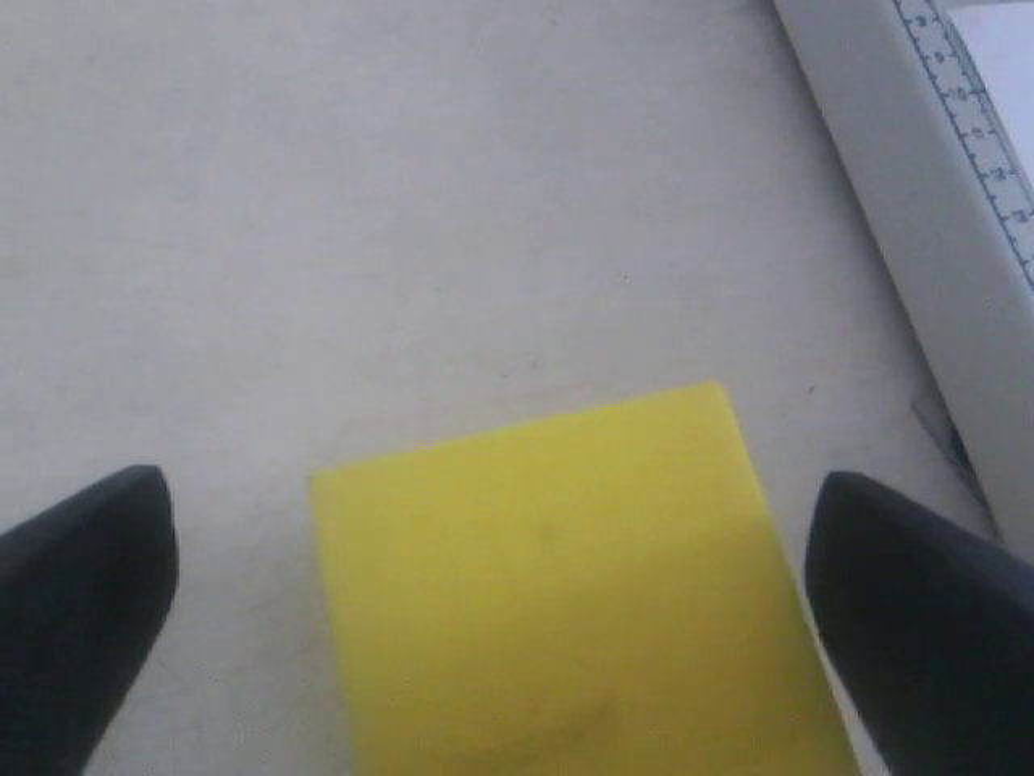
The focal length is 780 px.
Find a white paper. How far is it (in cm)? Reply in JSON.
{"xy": [996, 31], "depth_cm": 17.8}
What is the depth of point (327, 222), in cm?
17.9
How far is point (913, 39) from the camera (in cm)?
17.4
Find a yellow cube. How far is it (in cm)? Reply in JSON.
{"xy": [561, 594], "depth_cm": 9.9}
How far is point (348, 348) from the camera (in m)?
0.169
